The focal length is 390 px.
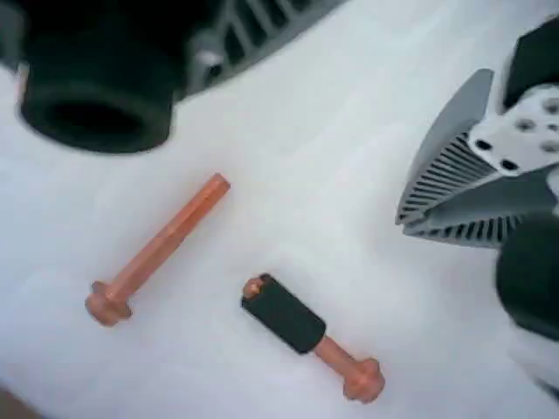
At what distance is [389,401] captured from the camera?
0.954ft

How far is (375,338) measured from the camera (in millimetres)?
303

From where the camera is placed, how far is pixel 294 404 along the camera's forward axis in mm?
289

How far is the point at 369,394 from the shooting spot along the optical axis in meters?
0.275

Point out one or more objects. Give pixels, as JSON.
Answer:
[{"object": "sleeved bolt", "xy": [288, 317]}]

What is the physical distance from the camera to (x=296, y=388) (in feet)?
0.959

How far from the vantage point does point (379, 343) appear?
30.2 cm
